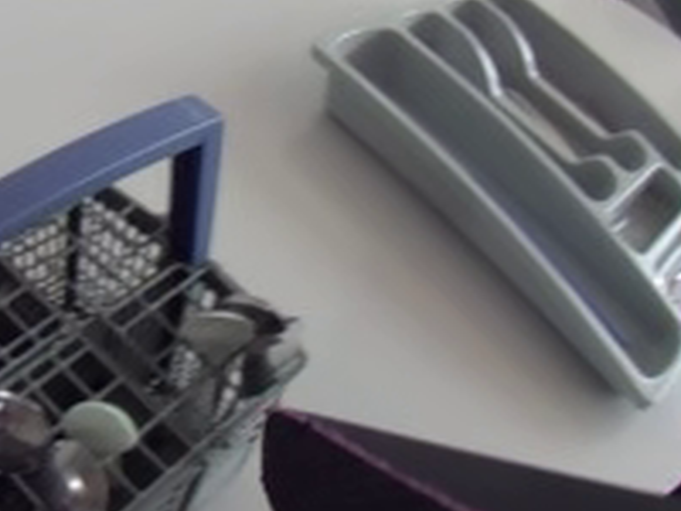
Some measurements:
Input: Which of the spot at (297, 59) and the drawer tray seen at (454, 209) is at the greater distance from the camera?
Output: the spot at (297, 59)
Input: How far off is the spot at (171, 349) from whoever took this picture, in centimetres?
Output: ~30.0 cm
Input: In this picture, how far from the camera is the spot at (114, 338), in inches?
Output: ~11.7 in
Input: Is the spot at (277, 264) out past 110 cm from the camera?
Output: no
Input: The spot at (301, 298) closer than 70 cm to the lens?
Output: yes
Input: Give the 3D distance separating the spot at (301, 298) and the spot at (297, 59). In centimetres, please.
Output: ~25.3 cm
